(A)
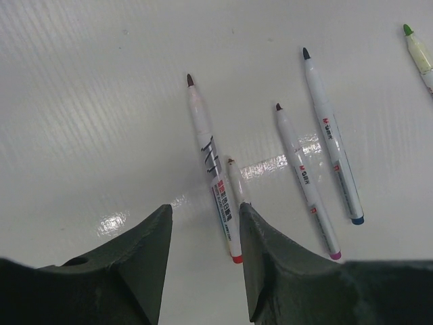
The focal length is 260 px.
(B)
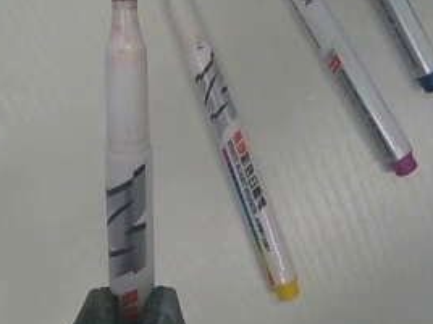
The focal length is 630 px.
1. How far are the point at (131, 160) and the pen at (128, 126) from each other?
7 millimetres
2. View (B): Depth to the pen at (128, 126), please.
121 millimetres
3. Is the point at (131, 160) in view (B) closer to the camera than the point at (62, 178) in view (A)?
Yes
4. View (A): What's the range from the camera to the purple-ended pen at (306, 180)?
181 millimetres
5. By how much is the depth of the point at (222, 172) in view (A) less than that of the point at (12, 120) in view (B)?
40 millimetres
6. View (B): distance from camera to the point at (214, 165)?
232 millimetres
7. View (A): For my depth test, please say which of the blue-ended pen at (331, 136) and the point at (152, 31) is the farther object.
The blue-ended pen at (331, 136)
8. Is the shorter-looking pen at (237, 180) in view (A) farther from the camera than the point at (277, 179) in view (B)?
No
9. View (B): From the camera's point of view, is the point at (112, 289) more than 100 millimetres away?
Yes
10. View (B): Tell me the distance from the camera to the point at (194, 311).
237 millimetres
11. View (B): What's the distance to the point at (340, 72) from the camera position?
233 millimetres
